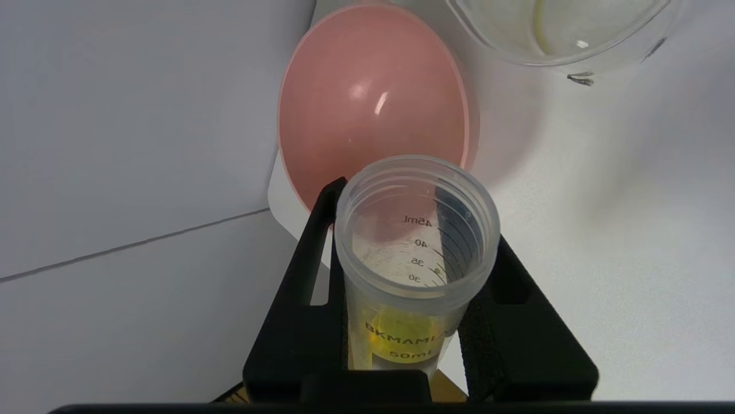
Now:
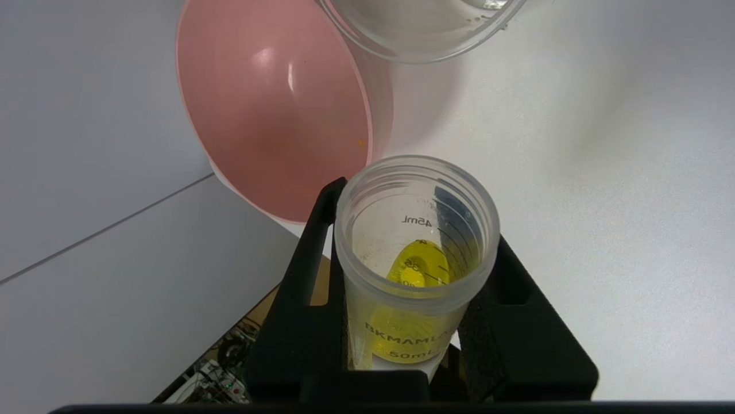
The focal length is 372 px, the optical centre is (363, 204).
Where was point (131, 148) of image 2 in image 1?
[208, 162]
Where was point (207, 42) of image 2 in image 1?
[313, 70]
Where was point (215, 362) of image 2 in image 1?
out of view
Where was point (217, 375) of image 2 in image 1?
out of view
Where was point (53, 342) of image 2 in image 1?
[73, 347]
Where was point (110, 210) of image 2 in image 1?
[171, 219]
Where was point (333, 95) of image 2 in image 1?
[414, 136]
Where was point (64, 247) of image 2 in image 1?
[120, 244]
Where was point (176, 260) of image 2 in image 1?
[209, 290]
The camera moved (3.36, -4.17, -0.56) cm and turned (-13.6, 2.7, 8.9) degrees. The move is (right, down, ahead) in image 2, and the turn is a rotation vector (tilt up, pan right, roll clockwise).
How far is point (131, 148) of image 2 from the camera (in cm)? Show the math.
Same point in image 1: (208, 162)
Lens distortion: small
Without the rotation = (208, 162) rotated by (13.6, -2.7, -8.9) degrees = (166, 95)
Disparity in y = 95 − 148 = -53 px
Pixels from centre = 95 − 204 = -109 px
Depth = (focal length × move down − pixels from centre × move ahead) ÷ disparity = (372 × (-4.17) − (-109) × (-0.56)) ÷ (-53) = (-1551.24 − 61.04) ÷ (-53) = -1612.28 ÷ (-53) = 30.4 cm
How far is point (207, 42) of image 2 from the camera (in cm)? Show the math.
Same point in image 1: (313, 70)
Lens distortion: small
Without the rotation = (313, 70) rotated by (13.6, -2.7, -8.9) degrees = (257, -30)
Disparity in y = -30 − 42 = -72 px
Pixels from centre = -30 − 204 = -234 px
Depth = (focal length × move down − pixels from centre × move ahead) ÷ disparity = (372 × (-4.17) − (-234) × (-0.56)) ÷ (-72) = (-1551.24 − 131.04) ÷ (-72) = -1682.28 ÷ (-72) = 23.4 cm
